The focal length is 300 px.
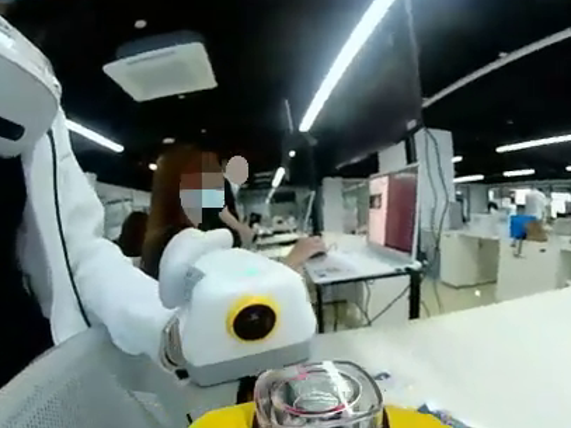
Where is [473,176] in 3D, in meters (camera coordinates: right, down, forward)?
(3.477, -0.869, 4.795)

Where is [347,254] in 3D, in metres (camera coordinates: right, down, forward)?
(0.188, 0.123, 0.886)

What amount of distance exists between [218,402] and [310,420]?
0.08 meters

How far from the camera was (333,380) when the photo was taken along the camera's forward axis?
0.291 feet

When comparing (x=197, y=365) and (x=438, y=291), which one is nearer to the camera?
(x=197, y=365)

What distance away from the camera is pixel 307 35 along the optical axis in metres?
2.39

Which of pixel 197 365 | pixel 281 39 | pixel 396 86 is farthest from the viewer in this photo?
pixel 281 39

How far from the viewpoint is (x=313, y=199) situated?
1569 millimetres

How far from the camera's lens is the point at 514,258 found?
226.5 cm

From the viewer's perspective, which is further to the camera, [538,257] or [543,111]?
[543,111]

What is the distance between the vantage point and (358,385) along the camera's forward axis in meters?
0.09

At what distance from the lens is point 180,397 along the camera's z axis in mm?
303

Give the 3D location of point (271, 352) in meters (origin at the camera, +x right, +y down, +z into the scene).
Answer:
(-0.009, 0.072, 0.143)

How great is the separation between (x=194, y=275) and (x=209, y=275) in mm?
11

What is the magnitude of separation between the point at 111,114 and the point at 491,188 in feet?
20.48

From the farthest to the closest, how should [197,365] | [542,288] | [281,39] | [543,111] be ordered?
[543,111], [281,39], [542,288], [197,365]

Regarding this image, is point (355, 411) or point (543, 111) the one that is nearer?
point (355, 411)

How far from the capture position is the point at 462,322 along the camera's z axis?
0.58 metres

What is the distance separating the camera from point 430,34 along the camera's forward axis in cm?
225.3

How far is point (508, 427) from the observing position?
20.9cm

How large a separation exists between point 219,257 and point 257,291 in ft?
0.12

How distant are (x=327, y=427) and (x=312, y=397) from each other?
0.01m

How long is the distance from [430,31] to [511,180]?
3748mm
